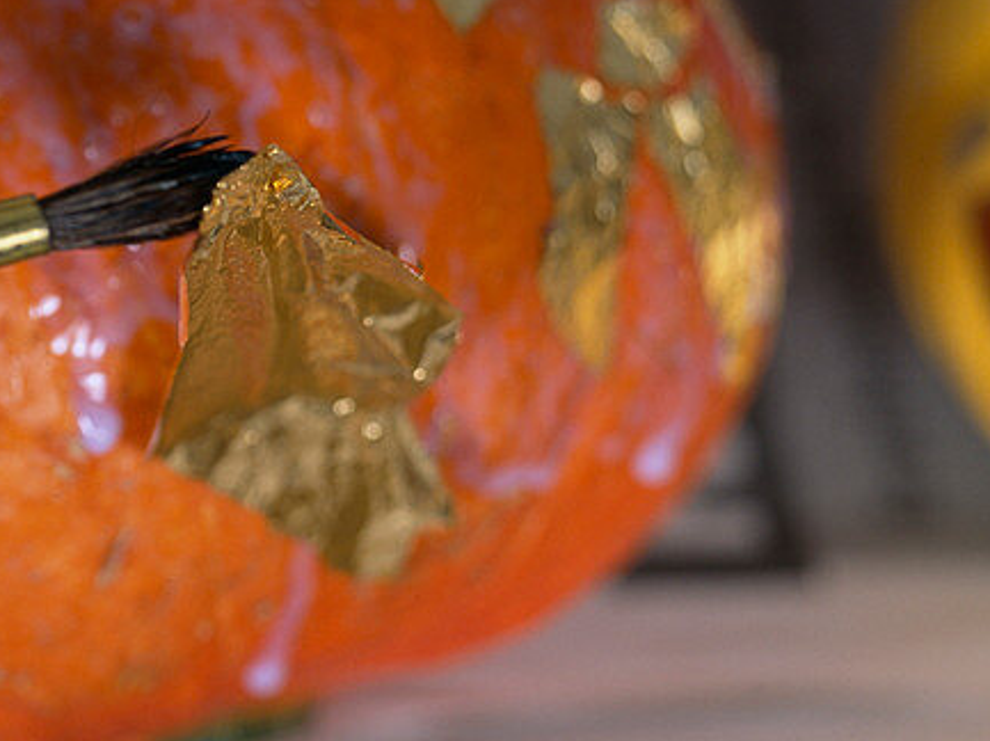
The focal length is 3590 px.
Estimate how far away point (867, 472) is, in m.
0.538
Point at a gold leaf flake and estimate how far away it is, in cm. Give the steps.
Location: (307, 373)
Endpoints: (245, 168), (366, 575)
Size in the image = √((366 - 245)² + (575 - 168)²) = 425 px
Actual size ≈ 4.3 cm
Distance = focal length · actual size / size in the image = 3590 · 4.3 / 425 = 36.3 cm
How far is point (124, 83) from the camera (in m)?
0.394
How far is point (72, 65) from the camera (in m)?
0.394
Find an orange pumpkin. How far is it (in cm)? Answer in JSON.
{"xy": [35, 49], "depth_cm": 39.4}
